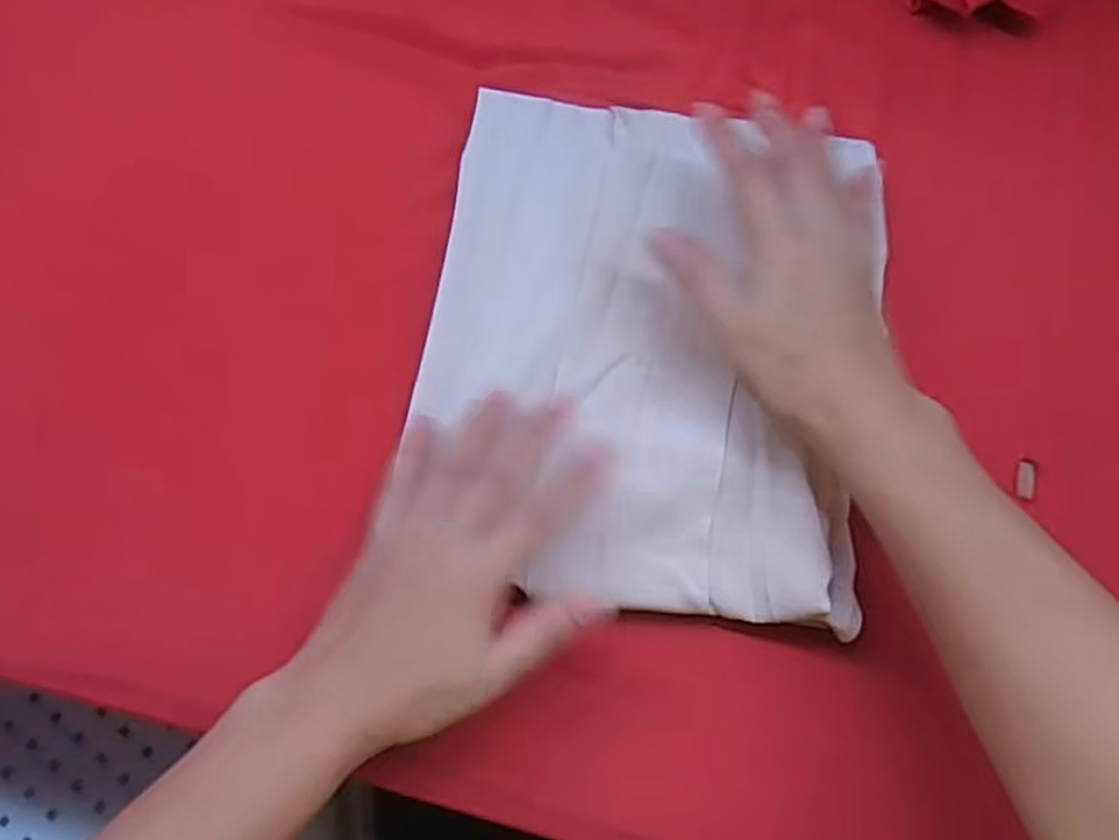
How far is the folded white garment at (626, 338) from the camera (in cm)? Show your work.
Opposite edges: (626, 106), (626, 608)
True size ≈ 23.9 cm
Size in the image = 608 - 106 = 502 px
Focal length ≈ 860 px
Depth = focal length · true size / size in the image = 860 · 23.9 / 502 = 40.9 cm
